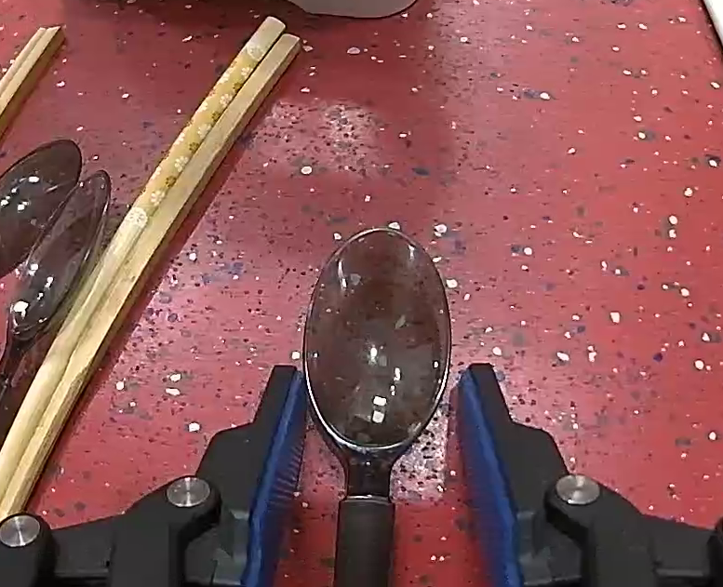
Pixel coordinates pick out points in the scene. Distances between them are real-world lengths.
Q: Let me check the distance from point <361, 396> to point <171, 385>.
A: ~1.9 in
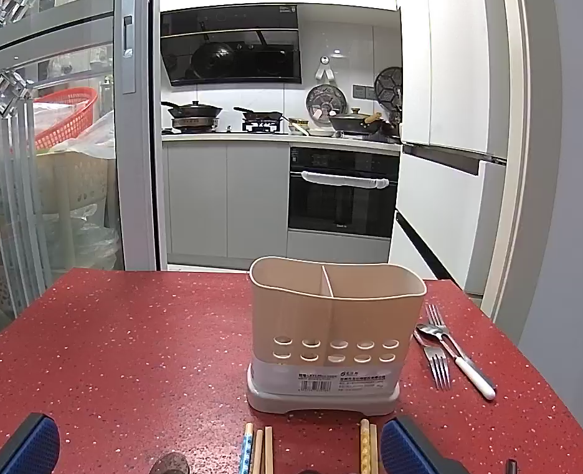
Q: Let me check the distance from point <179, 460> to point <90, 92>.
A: ~27.9 in
